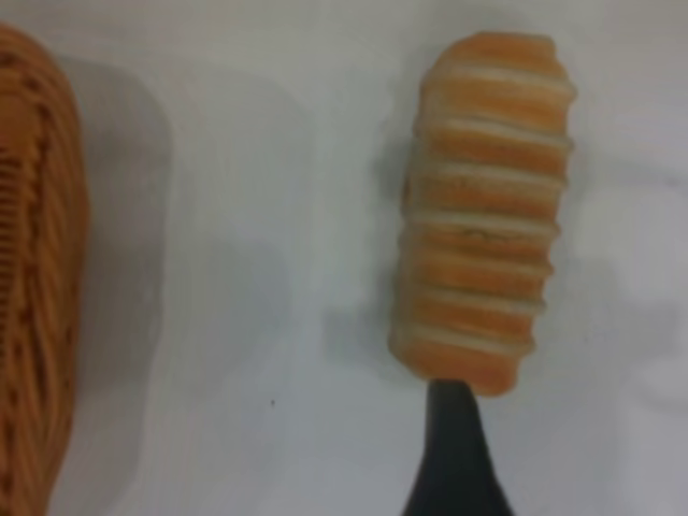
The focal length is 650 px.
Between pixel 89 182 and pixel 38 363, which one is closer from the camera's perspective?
pixel 38 363

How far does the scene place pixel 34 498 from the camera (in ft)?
0.69

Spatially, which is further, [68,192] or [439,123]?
[439,123]

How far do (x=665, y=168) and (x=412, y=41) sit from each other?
0.13 metres

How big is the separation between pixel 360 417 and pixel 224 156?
0.13 meters

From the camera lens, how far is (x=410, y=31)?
0.29 meters

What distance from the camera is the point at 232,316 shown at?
0.30 metres

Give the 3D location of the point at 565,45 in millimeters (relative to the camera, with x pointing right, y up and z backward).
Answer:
(101, 96, -292)

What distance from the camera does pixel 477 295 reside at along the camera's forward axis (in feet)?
0.83

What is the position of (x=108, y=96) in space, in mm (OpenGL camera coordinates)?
(-102, 74, -293)

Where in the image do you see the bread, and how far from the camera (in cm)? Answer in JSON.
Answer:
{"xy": [481, 215], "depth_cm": 25.2}

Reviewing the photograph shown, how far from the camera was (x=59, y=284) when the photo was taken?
0.21 m

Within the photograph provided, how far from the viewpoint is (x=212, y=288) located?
0.969 feet

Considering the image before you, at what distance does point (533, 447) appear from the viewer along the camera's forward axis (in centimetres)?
29.8

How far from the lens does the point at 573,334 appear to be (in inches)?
11.66

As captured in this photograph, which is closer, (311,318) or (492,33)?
(492,33)

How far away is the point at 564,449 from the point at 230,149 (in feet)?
0.67

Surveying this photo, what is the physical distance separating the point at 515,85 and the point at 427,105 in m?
0.04
